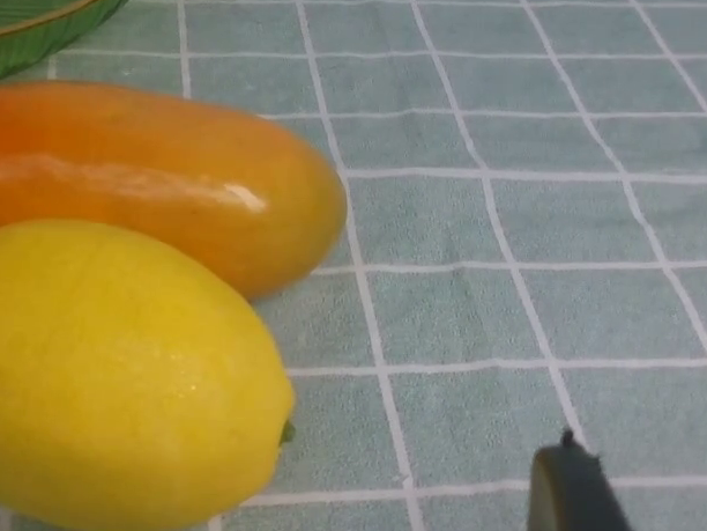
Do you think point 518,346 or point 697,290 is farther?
point 697,290

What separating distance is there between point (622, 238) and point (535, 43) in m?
0.115

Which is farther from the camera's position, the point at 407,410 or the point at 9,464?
the point at 407,410

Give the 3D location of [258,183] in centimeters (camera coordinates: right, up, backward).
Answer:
(-2.4, 2.1, -26.1)

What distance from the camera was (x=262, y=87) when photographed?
37.9 cm

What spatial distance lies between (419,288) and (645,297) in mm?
67

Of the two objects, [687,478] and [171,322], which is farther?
[687,478]

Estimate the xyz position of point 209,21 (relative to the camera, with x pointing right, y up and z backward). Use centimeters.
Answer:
(-5.6, 9.5, -40.6)

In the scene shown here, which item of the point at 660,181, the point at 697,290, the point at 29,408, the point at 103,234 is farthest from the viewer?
the point at 660,181

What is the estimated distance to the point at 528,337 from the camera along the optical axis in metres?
0.303

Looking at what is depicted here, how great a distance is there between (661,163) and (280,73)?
13.8 cm

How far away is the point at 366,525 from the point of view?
249mm

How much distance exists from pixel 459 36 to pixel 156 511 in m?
0.265

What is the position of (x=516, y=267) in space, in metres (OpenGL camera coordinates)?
(0.050, -0.001, -0.323)

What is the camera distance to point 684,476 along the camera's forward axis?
0.897ft

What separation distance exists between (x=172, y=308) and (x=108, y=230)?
3.0cm

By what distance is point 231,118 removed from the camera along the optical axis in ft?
0.907

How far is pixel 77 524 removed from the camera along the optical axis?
0.213 metres

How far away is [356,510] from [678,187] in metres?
0.176

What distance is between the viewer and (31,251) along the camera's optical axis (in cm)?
21.4

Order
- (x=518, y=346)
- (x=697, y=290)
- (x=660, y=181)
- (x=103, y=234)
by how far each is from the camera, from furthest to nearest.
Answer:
(x=660, y=181)
(x=697, y=290)
(x=518, y=346)
(x=103, y=234)

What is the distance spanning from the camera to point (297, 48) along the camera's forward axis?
1.310ft

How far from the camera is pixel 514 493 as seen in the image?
0.261m
